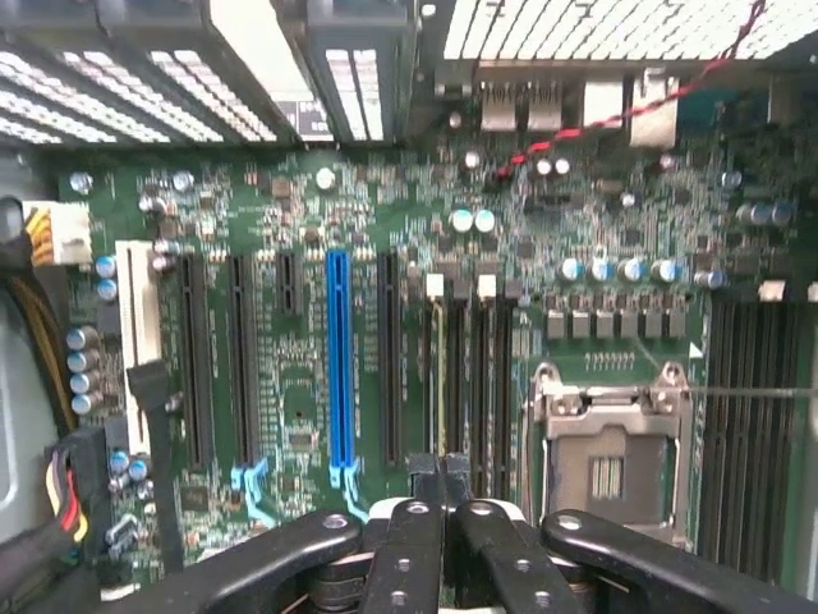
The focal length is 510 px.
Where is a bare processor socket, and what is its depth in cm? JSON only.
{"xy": [603, 461], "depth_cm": 22.2}
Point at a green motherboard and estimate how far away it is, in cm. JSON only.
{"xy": [294, 230], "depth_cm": 21.2}
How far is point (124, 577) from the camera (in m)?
0.223
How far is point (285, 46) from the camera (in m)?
0.112
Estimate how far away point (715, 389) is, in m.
0.220
